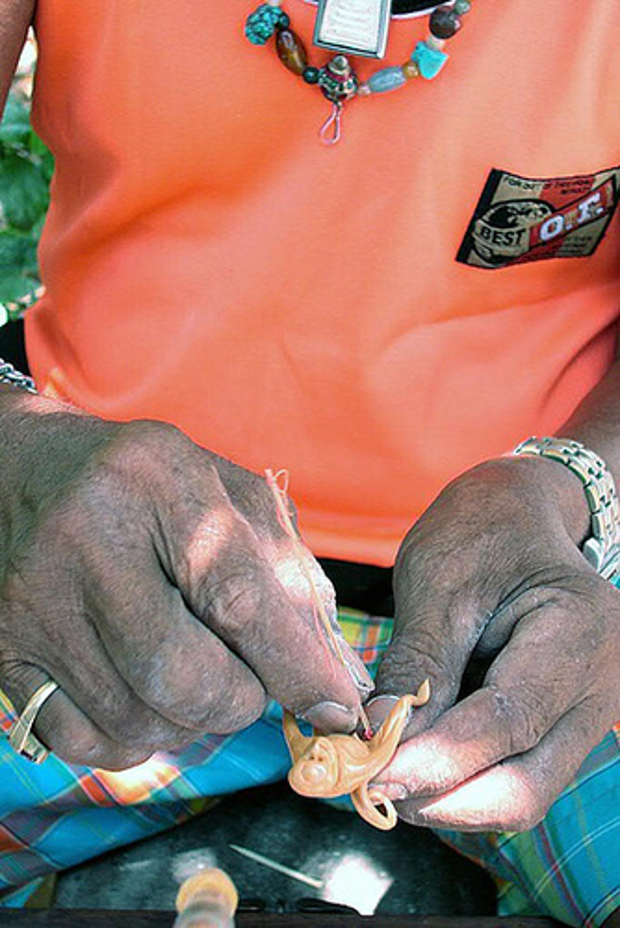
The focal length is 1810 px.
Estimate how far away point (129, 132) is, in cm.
59.0
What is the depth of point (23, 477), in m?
0.491
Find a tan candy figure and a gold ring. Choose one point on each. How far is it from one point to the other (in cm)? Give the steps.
Tan candy figure: at (349, 761), depth ≈ 48.6 cm
Gold ring: at (26, 722), depth ≈ 49.3 cm
Offset in the image plane ≈ 8.8 cm
Depth offset = 49.3 − 48.6 = 0.7 cm
Straight-line distance = √(offset in the image plane² + depth offset²) = √(8.8² + 0.7²) = 8.8 cm
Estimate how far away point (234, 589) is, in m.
0.463
